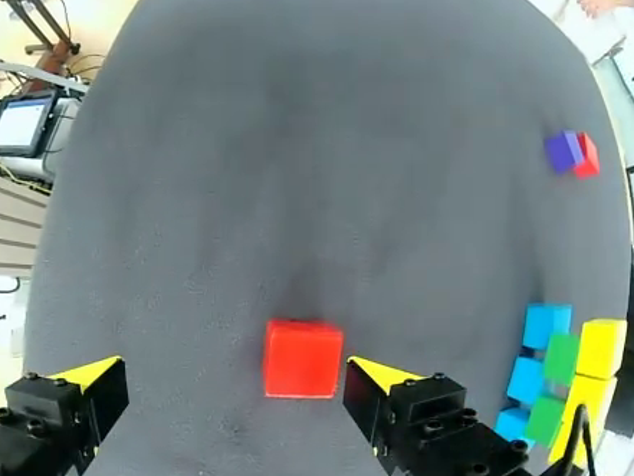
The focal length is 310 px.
What's the spatial distance between the red cube seen at <304, 358> and the spot at <260, 173> in centimeters? 9.4 centimetres.
How far away from the viewer does the spot at <436, 68> sit in centimeters? 19.3 centimetres.
How far off is the spot at <260, 173> from whoever took this picture in centimeters? 15.4 centimetres.
